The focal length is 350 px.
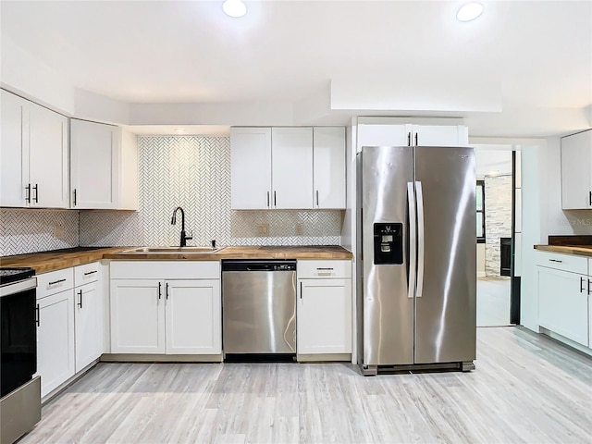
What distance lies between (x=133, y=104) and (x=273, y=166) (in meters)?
1.41

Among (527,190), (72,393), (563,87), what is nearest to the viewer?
(72,393)

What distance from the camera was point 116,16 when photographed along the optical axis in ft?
6.15

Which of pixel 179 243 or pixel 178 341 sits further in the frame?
pixel 179 243

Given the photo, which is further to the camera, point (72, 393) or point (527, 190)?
point (527, 190)

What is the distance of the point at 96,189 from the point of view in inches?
122

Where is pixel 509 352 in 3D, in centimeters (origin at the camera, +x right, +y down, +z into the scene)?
(195, 120, 316)

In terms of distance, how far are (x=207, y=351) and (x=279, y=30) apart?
247cm

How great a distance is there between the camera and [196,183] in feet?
11.8

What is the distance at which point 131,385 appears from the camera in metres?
2.56

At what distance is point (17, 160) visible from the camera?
7.80 ft

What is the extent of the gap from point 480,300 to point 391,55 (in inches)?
172

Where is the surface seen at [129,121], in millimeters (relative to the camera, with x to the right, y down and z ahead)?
(-1551, -932, 3207)

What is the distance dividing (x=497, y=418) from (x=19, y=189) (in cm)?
348

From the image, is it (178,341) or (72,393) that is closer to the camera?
(72,393)

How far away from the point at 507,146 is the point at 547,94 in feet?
2.56

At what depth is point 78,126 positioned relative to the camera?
295 cm

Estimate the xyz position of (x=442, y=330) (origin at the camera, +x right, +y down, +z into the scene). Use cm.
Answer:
(116, 86, 273)

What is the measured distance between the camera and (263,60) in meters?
2.38

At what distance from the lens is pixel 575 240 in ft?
12.1

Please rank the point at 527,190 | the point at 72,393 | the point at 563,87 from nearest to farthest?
the point at 72,393 < the point at 563,87 < the point at 527,190

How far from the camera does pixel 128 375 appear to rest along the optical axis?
107 inches

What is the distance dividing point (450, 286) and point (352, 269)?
773 mm
